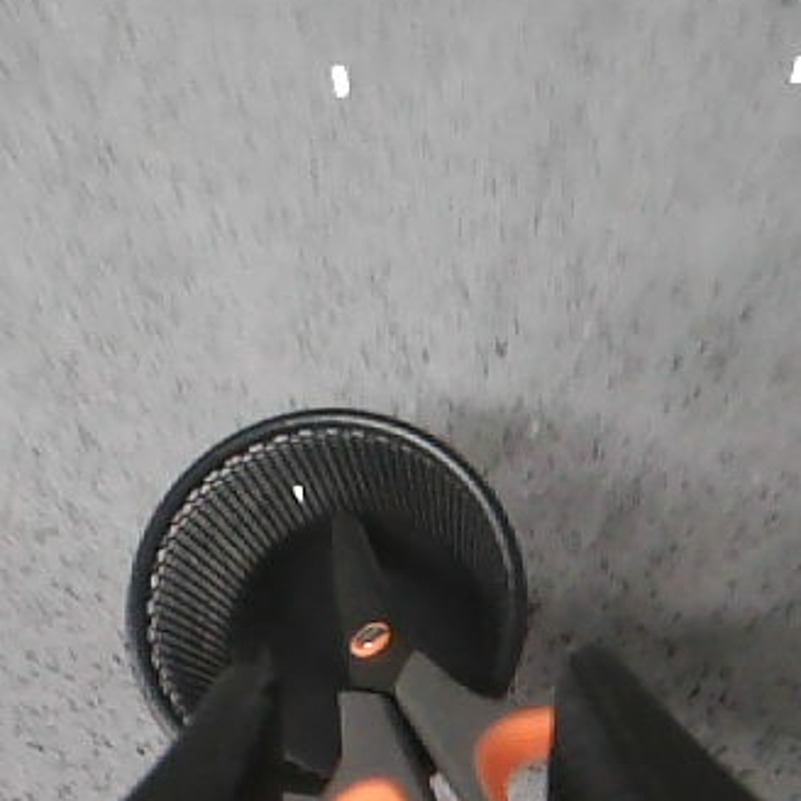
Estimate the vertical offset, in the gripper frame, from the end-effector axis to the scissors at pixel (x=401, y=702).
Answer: Down 6.8 cm
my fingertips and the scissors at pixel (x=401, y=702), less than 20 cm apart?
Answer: Yes
